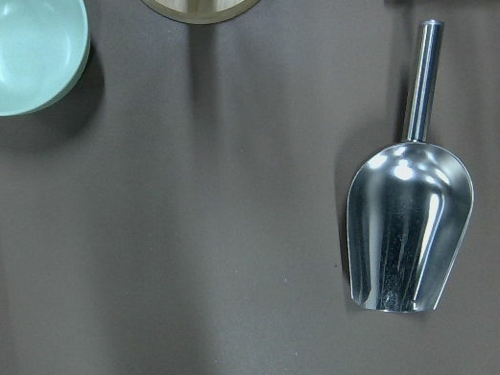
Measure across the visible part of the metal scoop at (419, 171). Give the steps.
True size: about 7.9 cm
Edge pixels: (375, 154), (472, 191)
Size in the image = sqrt((472 - 375)^2 + (191 - 154)^2) = 104 px
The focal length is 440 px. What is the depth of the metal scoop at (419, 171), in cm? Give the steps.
Distance = focal length * true size / size in the image = 440 * 7.9 / 104 = 33.4 cm
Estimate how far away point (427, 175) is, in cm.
34.9
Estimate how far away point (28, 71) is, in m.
0.396
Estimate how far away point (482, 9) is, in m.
0.390
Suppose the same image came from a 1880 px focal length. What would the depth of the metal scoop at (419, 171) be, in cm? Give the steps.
Distance = focal length * true size / size in the image = 1880 * 7.9 / 104 = 142.8 cm
